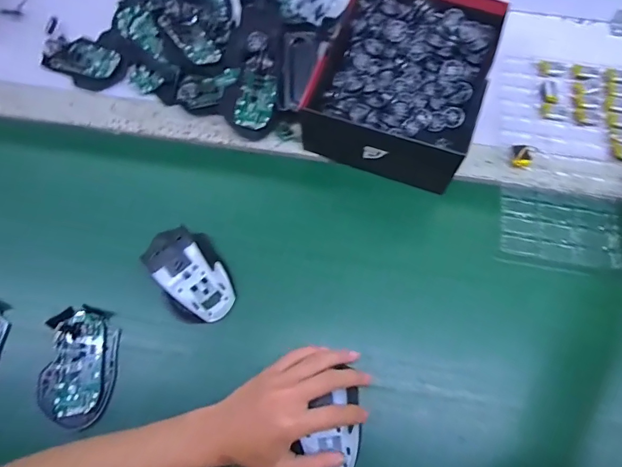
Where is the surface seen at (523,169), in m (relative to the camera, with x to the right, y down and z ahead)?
(0.266, -0.080, 0.508)

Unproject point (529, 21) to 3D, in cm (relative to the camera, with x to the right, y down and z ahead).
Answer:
(31.9, -31.0, 58.7)

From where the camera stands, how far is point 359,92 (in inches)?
20.67

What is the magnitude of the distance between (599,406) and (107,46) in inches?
29.68

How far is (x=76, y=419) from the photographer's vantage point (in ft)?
1.364

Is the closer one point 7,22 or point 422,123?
point 422,123

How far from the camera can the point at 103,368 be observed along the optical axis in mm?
433

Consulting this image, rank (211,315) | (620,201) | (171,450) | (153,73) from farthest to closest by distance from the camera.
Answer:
(153,73) → (620,201) → (211,315) → (171,450)

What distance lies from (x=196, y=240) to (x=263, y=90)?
8.34 inches

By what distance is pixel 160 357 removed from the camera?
1.543ft

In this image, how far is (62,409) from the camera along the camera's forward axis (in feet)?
1.377

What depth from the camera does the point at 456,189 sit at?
0.490m

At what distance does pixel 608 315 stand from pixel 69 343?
574mm

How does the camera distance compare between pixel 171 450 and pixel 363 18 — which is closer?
pixel 171 450

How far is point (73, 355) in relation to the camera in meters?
0.432

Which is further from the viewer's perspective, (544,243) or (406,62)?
(406,62)

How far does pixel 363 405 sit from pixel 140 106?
0.462 m

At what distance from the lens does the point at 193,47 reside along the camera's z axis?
526mm

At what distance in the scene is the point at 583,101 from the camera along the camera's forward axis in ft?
1.763

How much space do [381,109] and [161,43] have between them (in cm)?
30.5

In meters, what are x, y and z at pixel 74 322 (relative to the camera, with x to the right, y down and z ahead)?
(-0.250, 0.093, 0.446)

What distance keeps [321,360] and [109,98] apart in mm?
442

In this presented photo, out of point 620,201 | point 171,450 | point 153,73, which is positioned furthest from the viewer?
point 153,73
